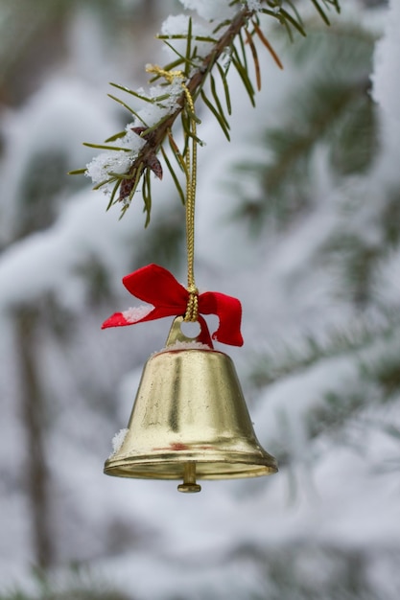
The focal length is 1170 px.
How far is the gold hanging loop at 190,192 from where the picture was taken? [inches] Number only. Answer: 11
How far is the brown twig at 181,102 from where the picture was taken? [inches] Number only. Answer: 10
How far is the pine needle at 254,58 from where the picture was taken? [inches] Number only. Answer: 11
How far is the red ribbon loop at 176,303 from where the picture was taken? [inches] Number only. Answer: 11
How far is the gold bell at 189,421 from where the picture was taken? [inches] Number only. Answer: 11
